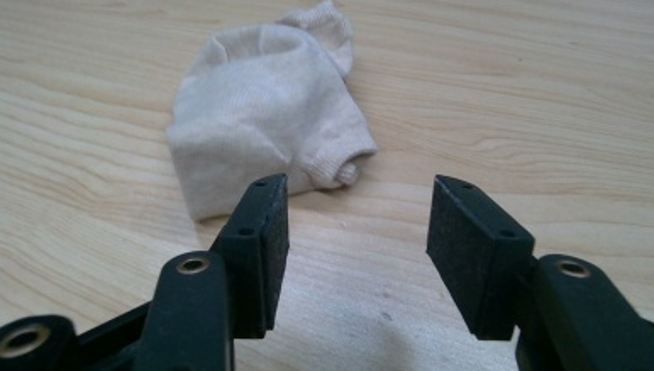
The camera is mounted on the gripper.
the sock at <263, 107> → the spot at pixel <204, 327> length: 10.2 centimeters
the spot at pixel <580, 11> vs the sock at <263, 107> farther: the spot at pixel <580, 11>
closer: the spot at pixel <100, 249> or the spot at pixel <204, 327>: the spot at pixel <204, 327>
